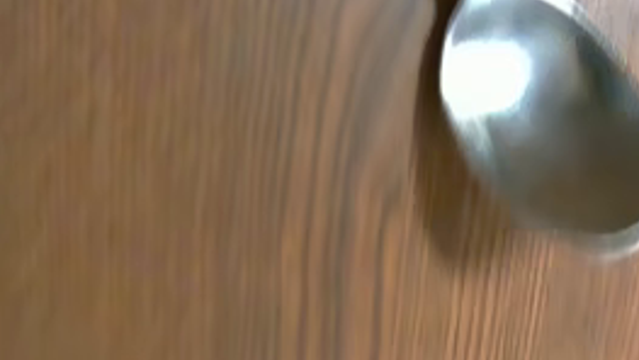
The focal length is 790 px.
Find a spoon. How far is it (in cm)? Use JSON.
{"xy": [538, 91], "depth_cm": 18.1}
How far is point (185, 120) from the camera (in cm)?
17.6
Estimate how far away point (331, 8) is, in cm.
17.5
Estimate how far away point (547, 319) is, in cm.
20.4
